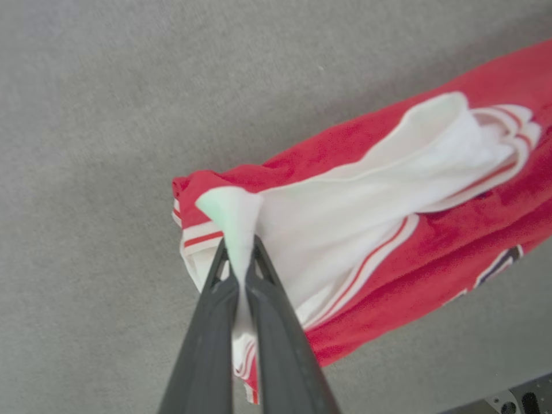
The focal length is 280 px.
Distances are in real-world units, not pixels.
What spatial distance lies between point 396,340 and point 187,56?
28.4 centimetres

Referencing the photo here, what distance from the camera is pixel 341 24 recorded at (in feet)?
0.735

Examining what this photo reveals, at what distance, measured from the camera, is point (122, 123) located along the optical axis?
0.725 feet

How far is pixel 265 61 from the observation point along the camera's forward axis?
222 millimetres

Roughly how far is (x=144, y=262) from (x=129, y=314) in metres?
0.044

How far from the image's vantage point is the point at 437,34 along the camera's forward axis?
0.736 feet

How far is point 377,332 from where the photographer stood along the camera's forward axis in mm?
213

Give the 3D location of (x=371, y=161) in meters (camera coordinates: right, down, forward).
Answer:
(0.057, -0.028, 0.179)

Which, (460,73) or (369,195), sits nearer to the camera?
(369,195)

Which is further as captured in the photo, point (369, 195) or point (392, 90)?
point (392, 90)

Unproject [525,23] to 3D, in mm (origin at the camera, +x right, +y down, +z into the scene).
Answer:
(194, -142, 225)

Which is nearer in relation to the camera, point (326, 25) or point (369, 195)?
point (369, 195)

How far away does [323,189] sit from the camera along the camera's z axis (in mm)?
170

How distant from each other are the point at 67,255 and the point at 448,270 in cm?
29.5

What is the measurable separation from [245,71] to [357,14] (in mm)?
99

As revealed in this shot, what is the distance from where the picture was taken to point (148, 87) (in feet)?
0.728

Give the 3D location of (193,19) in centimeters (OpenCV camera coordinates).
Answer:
(-6.9, -15.8, 22.5)

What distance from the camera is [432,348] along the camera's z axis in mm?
238

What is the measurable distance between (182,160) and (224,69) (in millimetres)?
81

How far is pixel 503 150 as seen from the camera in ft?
0.634

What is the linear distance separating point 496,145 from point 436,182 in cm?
4.5
